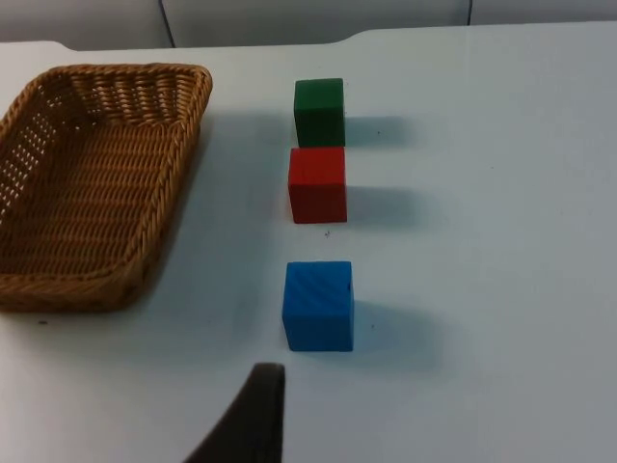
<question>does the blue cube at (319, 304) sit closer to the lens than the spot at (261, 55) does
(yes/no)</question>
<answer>yes</answer>
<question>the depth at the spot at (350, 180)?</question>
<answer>57.9cm</answer>
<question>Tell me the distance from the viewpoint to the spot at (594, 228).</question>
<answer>51.0cm</answer>
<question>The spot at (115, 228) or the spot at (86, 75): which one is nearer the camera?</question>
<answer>the spot at (115, 228)</answer>
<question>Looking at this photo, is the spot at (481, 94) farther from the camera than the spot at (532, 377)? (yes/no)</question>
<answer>yes</answer>
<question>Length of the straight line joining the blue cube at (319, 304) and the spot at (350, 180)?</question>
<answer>19.6cm</answer>
